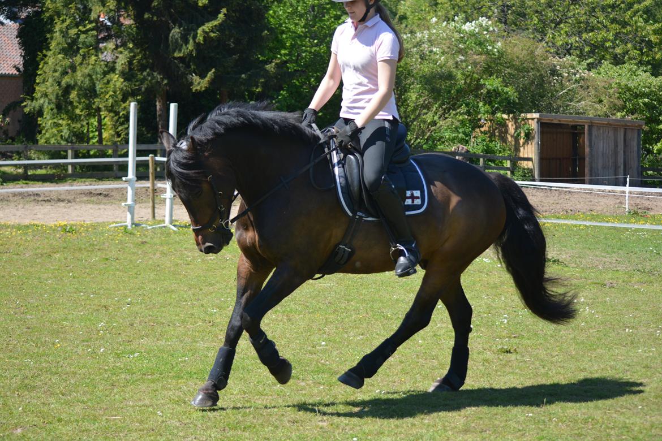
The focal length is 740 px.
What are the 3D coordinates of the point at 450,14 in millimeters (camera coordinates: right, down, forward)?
(7985, -13761, 49406)

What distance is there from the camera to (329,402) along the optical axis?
19.9 feet

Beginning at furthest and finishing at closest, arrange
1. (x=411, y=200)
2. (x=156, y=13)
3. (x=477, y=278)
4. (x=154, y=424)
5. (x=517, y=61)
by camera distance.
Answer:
1. (x=517, y=61)
2. (x=156, y=13)
3. (x=477, y=278)
4. (x=411, y=200)
5. (x=154, y=424)

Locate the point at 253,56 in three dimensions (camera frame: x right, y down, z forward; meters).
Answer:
(-3.17, -6.73, 30.42)

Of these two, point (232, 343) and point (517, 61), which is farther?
point (517, 61)

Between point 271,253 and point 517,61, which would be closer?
point 271,253

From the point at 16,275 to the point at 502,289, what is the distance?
7.74 meters

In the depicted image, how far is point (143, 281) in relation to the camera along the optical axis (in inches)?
455

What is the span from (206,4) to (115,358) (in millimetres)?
24146

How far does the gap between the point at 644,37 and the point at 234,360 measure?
44508 mm

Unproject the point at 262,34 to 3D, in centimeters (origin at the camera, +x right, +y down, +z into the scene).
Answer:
(-274, -742, 2947)

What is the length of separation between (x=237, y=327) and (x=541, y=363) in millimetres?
3169

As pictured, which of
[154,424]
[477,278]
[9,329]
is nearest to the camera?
[154,424]

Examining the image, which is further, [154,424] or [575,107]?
[575,107]

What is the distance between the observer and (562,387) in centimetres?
648

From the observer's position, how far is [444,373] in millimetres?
7062

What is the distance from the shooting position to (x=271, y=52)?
3422 cm

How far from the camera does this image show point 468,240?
6.73 metres

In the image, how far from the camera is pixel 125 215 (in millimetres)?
19125

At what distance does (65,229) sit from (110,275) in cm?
388

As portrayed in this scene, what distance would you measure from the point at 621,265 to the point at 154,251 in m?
8.52

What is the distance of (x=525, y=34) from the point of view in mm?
44312

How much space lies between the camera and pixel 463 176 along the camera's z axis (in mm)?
6852
